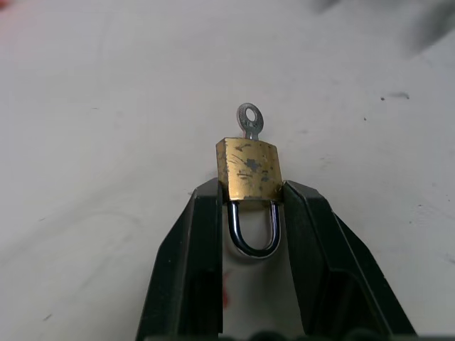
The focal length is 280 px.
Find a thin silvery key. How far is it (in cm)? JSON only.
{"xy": [249, 123], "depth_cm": 11.2}
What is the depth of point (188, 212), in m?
0.075
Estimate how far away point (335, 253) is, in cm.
6.4
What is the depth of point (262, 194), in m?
0.094
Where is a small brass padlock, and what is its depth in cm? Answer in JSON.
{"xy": [248, 169], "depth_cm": 9.7}
